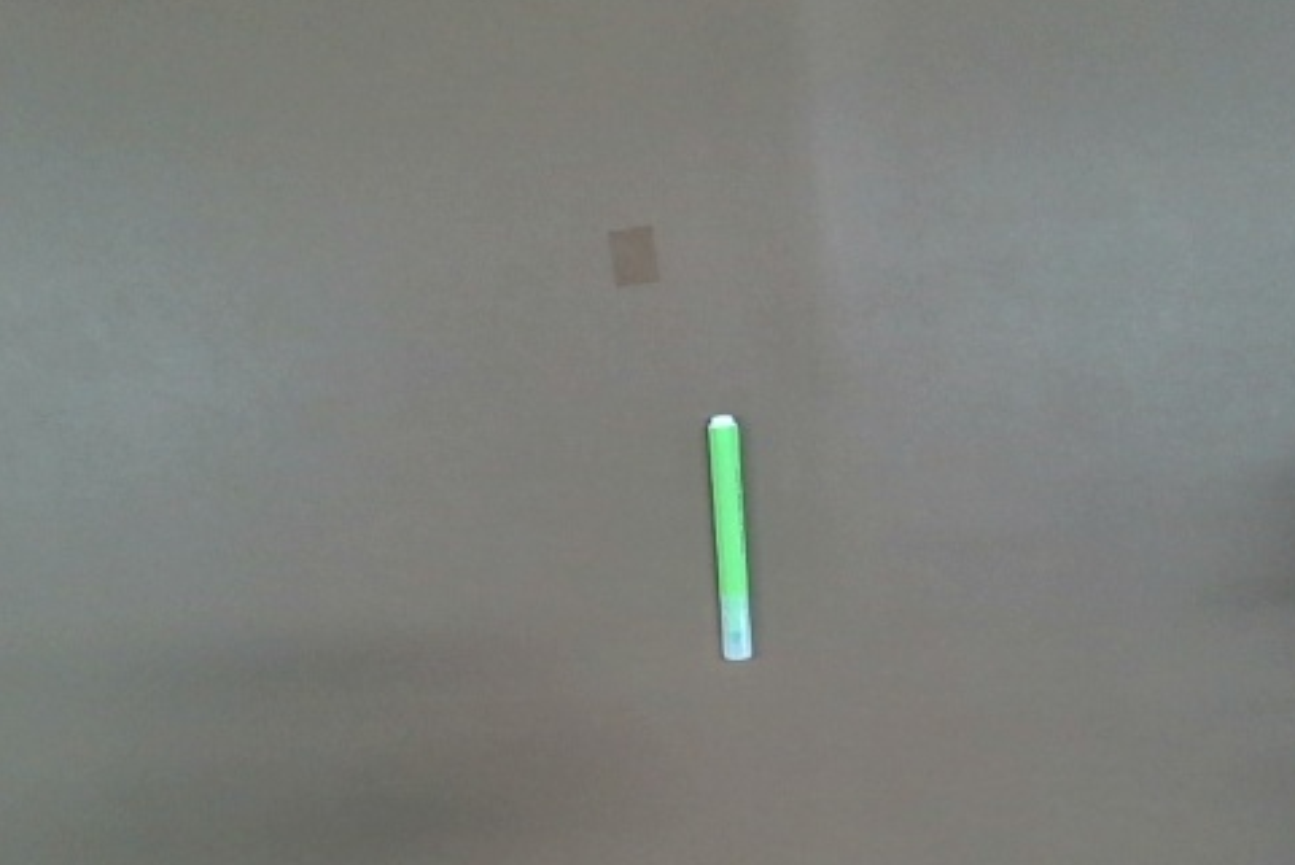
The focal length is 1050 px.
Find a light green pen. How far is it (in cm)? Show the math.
Position in the image: (725, 435)
Edges: (722, 416), (737, 658)
Apparent size = sqrt((737 - 722)**2 + (658 - 416)**2) = 242 px
Actual size ~ 13.2 cm
Depth = focal length * actual size / apparent size = 1050 * 13.2 / 242 = 57.3 cm
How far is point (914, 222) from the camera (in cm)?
55.3
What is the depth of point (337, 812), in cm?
59.2
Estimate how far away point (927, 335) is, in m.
0.559
